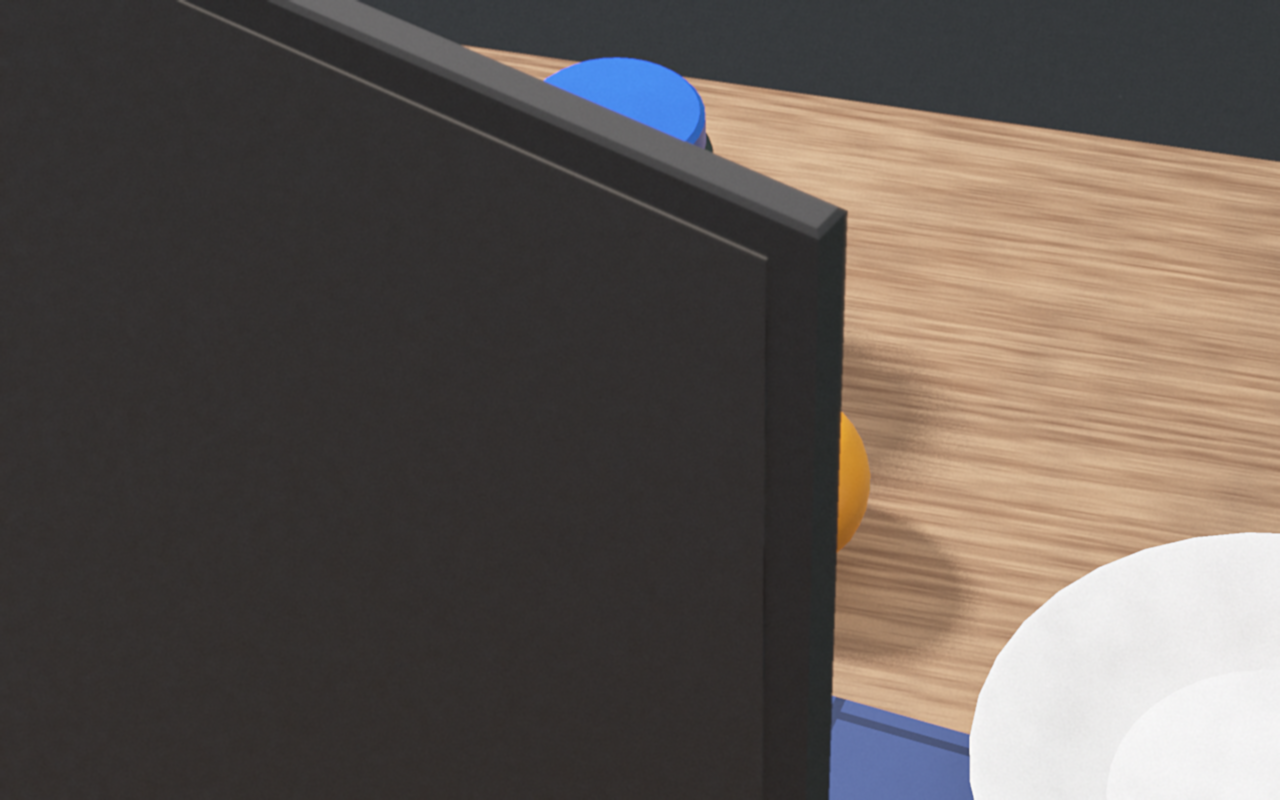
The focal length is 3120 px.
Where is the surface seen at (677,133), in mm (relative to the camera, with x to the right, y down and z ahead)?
(13, -90, 1052)

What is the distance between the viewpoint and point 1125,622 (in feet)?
3.309

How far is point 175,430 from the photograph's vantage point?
60.7 cm

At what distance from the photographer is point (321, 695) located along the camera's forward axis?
63.5cm

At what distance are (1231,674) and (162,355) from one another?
50.9cm

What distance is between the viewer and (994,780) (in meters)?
0.956

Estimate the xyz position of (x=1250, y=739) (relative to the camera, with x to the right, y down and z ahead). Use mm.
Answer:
(193, 107, 986)

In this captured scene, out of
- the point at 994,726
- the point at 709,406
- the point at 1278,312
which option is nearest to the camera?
the point at 709,406

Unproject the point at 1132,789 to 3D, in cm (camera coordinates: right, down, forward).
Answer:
(15.4, 12.1, 97.3)

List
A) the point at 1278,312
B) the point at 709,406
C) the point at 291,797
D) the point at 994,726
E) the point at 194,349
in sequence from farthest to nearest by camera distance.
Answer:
the point at 1278,312 > the point at 994,726 > the point at 291,797 > the point at 194,349 > the point at 709,406

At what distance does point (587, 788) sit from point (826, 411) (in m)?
0.132

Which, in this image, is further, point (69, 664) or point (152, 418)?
point (69, 664)

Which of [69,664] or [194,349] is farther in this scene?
[69,664]

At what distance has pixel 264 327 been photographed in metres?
0.566

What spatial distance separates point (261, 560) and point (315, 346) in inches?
2.86

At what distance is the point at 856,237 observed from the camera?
3.844 ft

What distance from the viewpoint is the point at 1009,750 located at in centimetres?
96.7

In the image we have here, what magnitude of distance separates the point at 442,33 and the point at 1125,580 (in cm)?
164.8

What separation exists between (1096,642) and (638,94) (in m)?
0.243

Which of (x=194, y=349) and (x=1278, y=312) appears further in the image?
(x=1278, y=312)

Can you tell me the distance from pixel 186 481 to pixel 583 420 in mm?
123

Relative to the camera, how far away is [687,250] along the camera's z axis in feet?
1.578

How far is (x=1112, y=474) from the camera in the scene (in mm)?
1079
